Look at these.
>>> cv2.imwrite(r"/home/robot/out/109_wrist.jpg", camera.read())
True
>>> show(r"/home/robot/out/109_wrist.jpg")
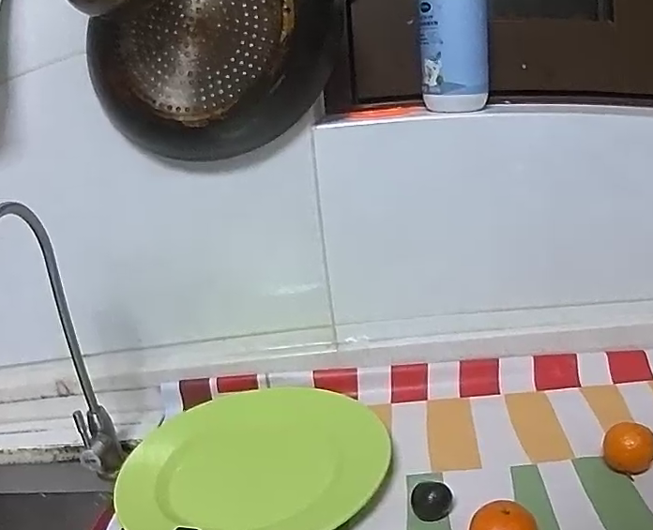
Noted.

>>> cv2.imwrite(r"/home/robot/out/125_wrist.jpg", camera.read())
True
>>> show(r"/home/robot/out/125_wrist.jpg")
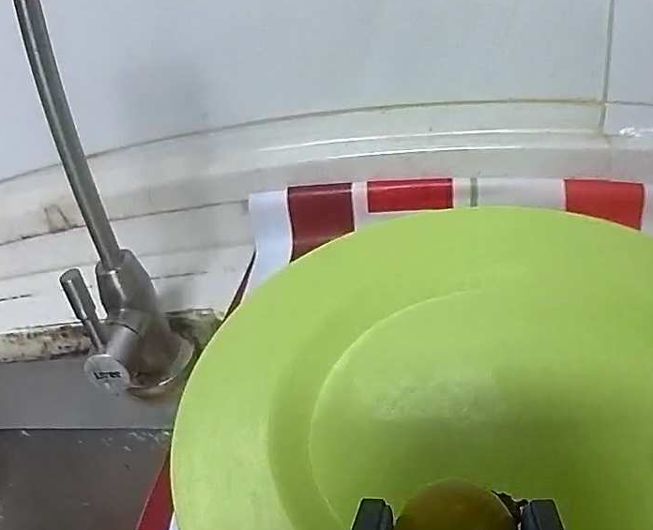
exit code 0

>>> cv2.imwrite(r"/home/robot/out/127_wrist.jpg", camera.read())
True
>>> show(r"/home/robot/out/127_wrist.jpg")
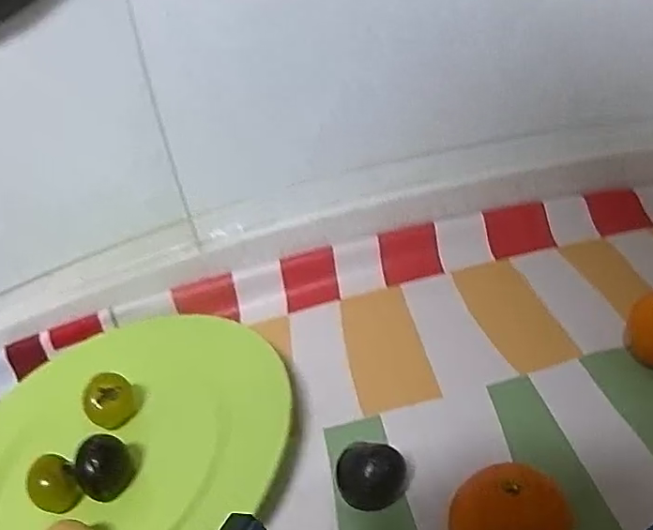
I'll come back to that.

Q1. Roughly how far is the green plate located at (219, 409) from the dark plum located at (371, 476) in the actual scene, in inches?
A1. around 4 inches

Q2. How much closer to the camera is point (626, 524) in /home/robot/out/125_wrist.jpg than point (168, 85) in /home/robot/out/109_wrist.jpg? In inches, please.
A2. 12 inches

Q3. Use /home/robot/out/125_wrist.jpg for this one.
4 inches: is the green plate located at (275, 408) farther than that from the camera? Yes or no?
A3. yes

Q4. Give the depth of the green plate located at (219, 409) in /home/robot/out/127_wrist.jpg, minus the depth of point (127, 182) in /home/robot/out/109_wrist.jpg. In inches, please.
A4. -10 inches

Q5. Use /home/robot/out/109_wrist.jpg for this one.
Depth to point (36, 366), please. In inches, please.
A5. around 23 inches

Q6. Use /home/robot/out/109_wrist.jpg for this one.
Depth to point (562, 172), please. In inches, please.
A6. around 19 inches

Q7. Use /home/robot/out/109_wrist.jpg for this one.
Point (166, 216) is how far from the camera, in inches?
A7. around 21 inches

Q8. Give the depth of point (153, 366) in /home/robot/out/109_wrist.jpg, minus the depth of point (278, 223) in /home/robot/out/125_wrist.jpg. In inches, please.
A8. 11 inches

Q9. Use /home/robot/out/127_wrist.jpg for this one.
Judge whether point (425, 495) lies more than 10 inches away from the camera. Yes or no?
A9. no

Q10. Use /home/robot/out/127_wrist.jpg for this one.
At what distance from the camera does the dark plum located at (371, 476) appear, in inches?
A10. around 8 inches

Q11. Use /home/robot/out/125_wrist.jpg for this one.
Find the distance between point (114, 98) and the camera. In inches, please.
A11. around 12 inches

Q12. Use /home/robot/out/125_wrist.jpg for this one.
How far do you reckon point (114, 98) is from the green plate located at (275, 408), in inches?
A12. around 8 inches

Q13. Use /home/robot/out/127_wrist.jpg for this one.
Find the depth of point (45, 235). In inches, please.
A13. around 14 inches

